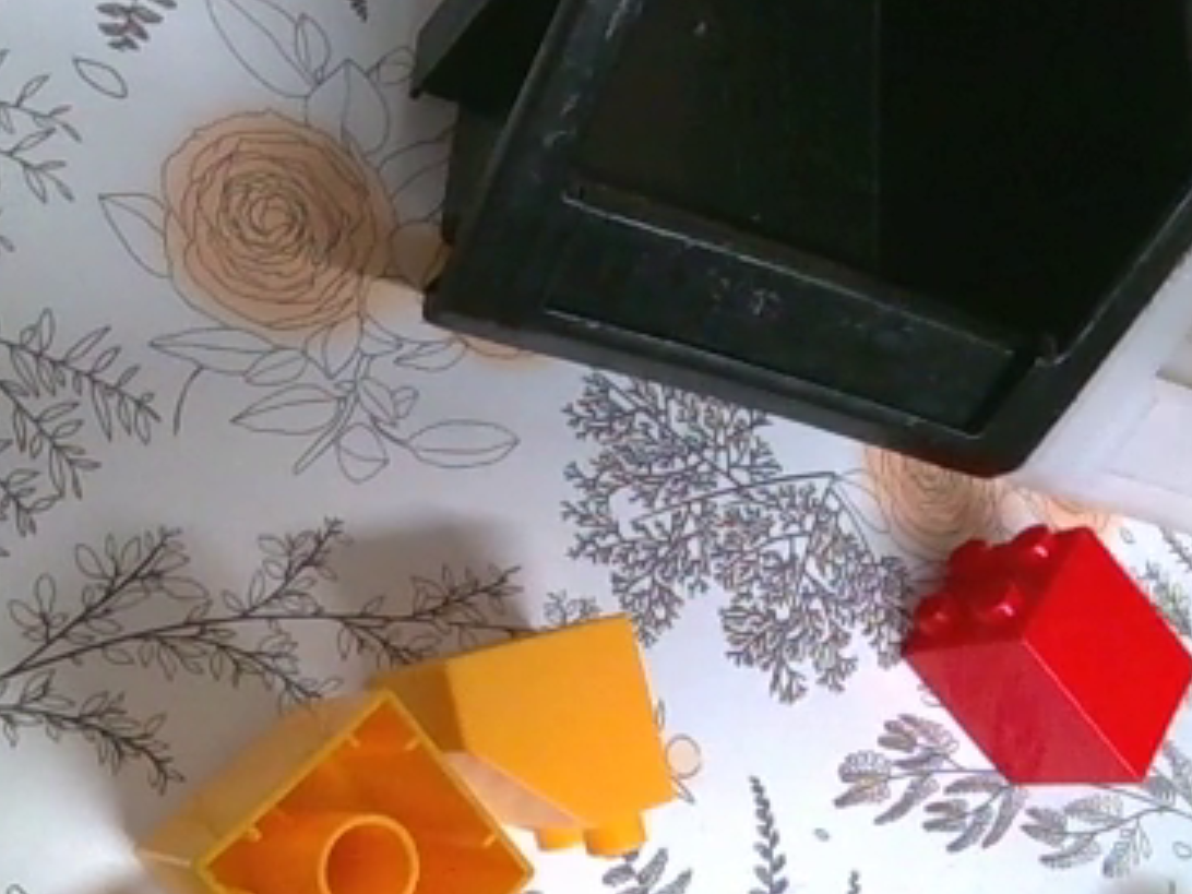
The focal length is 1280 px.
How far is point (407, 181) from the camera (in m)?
0.23
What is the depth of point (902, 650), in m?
0.26
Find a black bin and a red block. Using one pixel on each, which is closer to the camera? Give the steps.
Black bin: pixel (830, 47), depth ≈ 28.3 cm
Red block: pixel (1039, 643), depth ≈ 23.2 cm
Compare the depths: 23.2 < 28.3
Closer: red block
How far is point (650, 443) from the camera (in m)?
0.24
